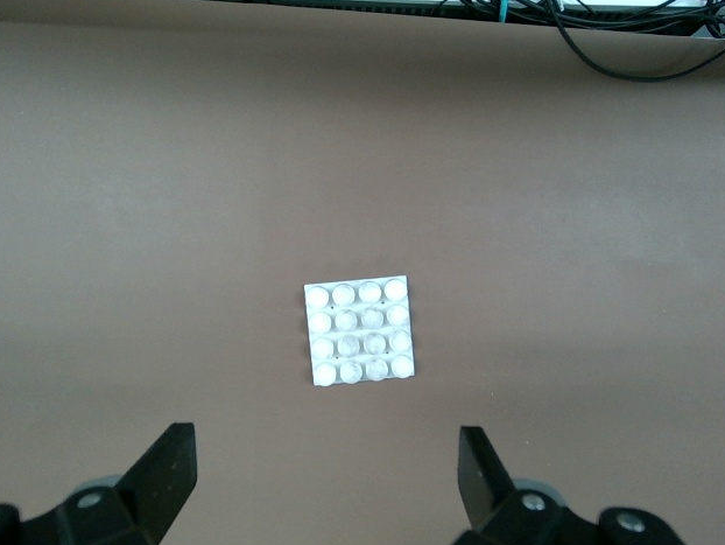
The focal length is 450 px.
How long would a straight line from the surface at (93,456) to the surface at (318,343) be? Use centimeters. 32.0
how far away is the surface at (579,53) from the camera in this shot
Use centimeters. 57.0
Quick sanity check: the surface at (312,14) more than 80cm out from the camera? nope
What's the camera depth reading for the surface at (329,428)? Use centimeters. 57.7
Give the 3D distance separating the surface at (579,53) and the surface at (312,14). Use centimeters. 34.2
Estimate the camera's range to the surface at (318,343). Use centimeters. 56.4
